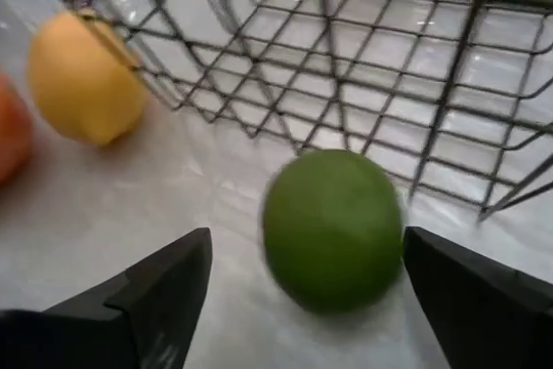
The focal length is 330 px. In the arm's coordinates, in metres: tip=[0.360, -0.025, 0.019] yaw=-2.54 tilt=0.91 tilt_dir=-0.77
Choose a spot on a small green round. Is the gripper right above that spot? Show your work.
Small green round: at (333, 241)
Where the gripper would land: (309, 242)
Offset right in the image ≈ 0.009 m
Offset up in the image ≈ -0.003 m
Image right, in the arm's axes = (cos(yaw), sin(yaw)) = (cos(-2.54), sin(-2.54)) = (-0.824, -0.566)
Image up, in the arm's axes = (-sin(yaw), cos(yaw)) = (0.566, -0.824)
Move = offset right × image right + offset up × image up = 0.009 × (-0.824, -0.566) + (-0.003) × (0.566, -0.824) = (-0.009, -0.003) m
Target = tip + move = (0.360, -0.025) + (-0.009, -0.003) = (0.351, -0.028) m
Length of the move = √((-0.009)² + (-0.003)²) = 0.009 m
Lined up (within 0.02 m)? 0.009 < 0.02, so yes
